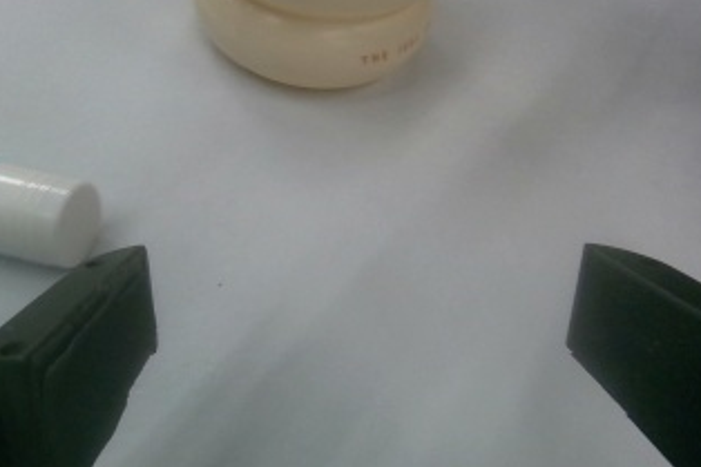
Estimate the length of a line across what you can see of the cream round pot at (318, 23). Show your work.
Real size ≈ 9.1 cm
Edge pixels: (202, 29), (427, 29)
Size in pixels = 427 - 202 = 225 px
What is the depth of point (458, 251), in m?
0.17
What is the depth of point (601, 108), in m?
0.22
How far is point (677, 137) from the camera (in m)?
0.21
